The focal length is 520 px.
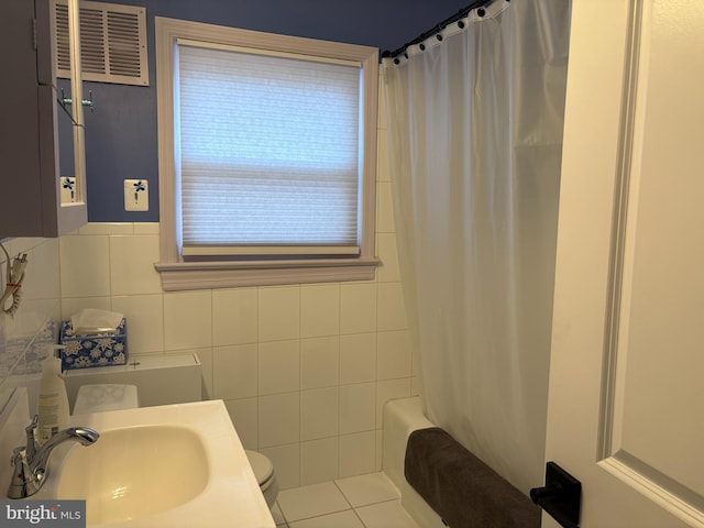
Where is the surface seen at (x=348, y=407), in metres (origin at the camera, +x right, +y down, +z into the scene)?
(-0.02, 0.71, 2.60)

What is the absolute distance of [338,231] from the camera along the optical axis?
2.49m

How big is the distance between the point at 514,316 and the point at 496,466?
612 millimetres

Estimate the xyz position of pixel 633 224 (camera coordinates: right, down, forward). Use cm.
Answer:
(40, -6, 75)

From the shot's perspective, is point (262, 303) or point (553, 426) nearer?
point (553, 426)

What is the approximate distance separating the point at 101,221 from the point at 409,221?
1313 mm

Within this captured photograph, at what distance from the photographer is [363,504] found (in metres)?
2.42

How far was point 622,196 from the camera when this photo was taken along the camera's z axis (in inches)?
30.1

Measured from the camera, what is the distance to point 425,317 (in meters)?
2.32

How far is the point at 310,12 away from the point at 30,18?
188cm

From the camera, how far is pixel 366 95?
8.05 feet

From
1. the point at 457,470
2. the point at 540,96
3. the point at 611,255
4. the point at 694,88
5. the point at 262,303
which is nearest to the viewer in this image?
the point at 694,88

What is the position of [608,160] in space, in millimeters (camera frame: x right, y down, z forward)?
(385, -156, 783)

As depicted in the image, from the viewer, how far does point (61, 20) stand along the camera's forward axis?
3.00 feet

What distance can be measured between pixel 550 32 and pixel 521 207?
1.76ft

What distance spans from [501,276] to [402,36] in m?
1.34

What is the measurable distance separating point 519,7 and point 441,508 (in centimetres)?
182

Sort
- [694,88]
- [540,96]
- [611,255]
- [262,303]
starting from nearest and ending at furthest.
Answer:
[694,88]
[611,255]
[540,96]
[262,303]

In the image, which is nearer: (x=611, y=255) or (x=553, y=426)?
(x=611, y=255)

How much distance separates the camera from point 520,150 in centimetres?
171

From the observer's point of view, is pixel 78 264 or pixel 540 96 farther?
pixel 78 264

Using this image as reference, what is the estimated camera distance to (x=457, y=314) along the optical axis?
2131mm

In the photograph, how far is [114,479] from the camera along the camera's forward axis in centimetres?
125
